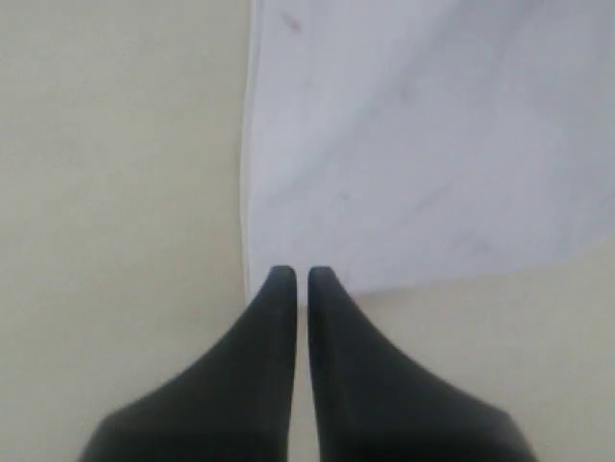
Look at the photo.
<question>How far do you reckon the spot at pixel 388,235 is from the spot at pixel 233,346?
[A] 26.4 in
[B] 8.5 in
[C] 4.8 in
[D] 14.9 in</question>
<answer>C</answer>
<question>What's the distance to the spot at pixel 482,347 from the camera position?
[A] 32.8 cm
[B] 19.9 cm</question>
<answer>B</answer>
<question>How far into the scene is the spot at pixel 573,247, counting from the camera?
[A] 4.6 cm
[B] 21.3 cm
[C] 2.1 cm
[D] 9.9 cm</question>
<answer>B</answer>
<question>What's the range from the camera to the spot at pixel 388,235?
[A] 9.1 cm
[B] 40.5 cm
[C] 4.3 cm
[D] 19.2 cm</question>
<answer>D</answer>
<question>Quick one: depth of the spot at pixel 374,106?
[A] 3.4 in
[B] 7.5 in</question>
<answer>B</answer>
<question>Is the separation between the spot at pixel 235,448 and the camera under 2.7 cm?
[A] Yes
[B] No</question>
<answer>B</answer>
